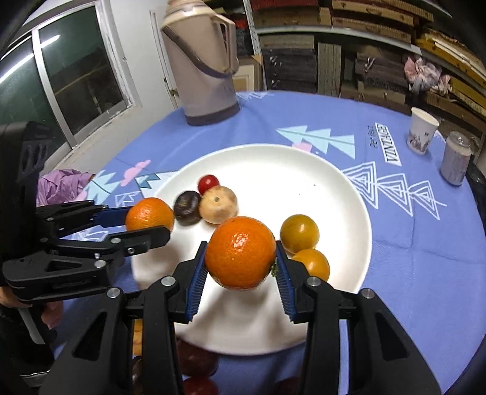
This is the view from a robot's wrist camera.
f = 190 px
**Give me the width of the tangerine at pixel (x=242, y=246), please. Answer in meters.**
Close to 0.037 m.

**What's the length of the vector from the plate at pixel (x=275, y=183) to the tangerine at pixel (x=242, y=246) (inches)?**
Approximately 6.6 in.

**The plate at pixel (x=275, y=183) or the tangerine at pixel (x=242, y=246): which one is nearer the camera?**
The tangerine is the nearer one.

